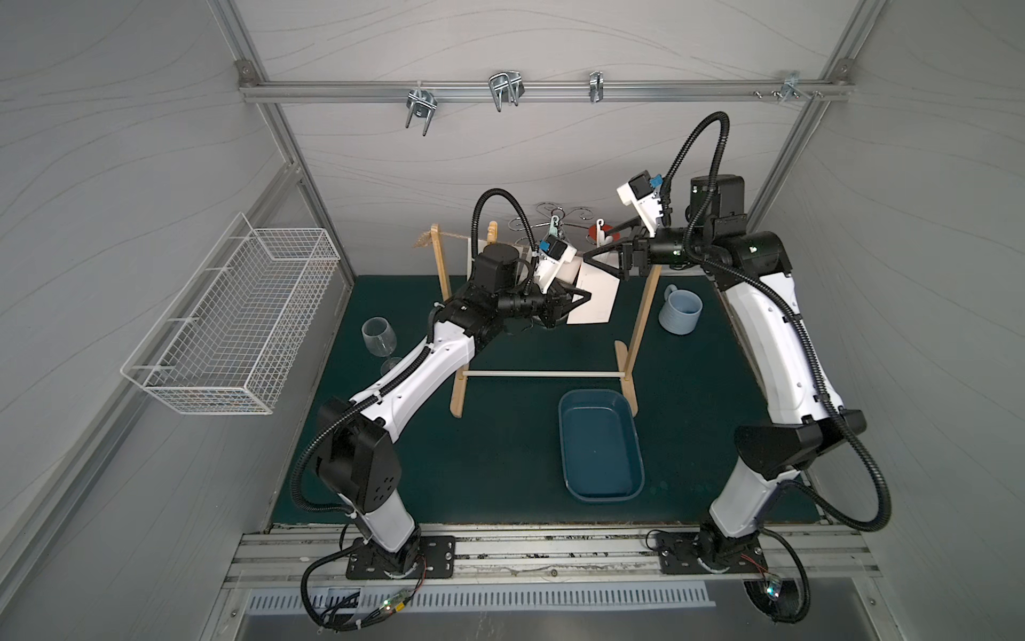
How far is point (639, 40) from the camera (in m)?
0.770
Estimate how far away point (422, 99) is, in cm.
79.5
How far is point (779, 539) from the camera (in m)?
0.704
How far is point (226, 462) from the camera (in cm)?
71.3
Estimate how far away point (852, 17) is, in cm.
75.6
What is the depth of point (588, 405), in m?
0.940
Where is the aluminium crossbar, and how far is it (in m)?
(794, 88), 0.783 m
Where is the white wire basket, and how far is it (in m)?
(238, 343), 0.690 m
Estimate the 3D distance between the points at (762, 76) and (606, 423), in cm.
83.0
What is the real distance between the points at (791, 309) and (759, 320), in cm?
3.6
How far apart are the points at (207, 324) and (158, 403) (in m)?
0.143
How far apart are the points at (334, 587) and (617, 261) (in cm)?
78.2
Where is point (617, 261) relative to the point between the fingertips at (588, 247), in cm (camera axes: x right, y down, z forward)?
3.2, 3.4, -7.4
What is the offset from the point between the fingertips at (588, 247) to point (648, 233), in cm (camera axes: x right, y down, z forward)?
7.7, -0.8, -7.8
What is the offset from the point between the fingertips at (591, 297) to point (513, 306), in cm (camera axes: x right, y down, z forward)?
-14.3, 1.7, -7.0
